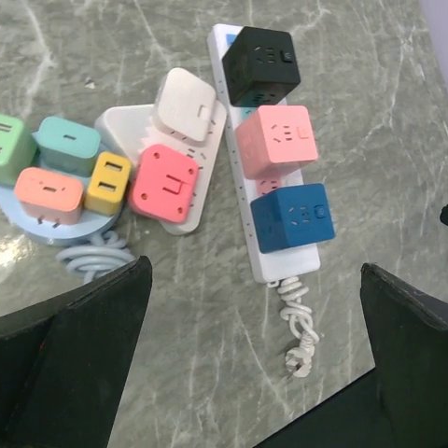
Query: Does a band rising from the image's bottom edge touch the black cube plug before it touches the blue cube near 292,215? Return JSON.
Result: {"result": "no"}
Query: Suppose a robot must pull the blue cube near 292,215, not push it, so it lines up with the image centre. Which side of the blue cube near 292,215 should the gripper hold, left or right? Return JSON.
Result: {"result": "left"}
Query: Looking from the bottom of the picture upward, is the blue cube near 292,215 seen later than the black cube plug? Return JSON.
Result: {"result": "no"}
